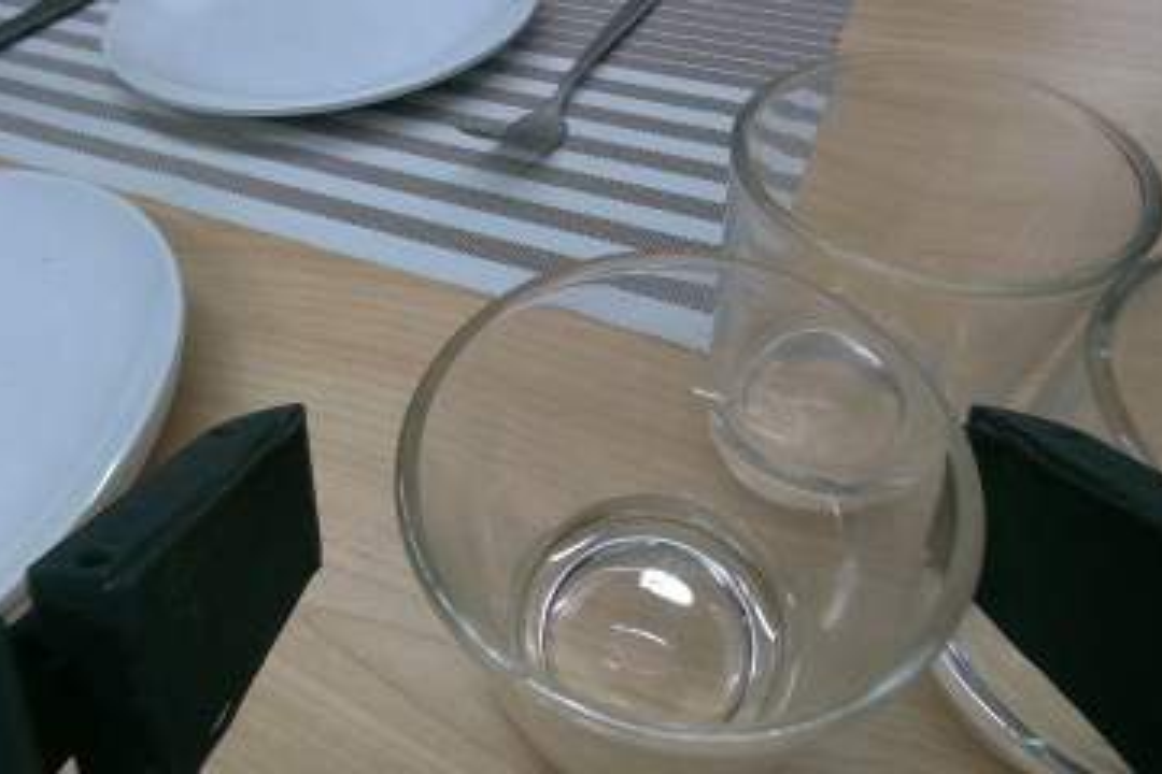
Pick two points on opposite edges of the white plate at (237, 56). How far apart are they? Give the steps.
Real size ~ 16.5 cm
Edge pixels: (108, 58), (482, 58)
Apparent size = 482 - 108 = 374 px
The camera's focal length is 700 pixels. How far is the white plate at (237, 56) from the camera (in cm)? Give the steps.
Distance = focal length * real size / apparent size = 700 * 16.5 / 374 = 30.9 cm
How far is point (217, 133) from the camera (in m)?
0.292
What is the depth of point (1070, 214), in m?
0.137
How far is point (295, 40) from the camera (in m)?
0.335
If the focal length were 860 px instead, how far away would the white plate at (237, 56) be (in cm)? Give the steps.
Distance = focal length * real size / apparent size = 860 * 16.5 / 374 = 37.9 cm
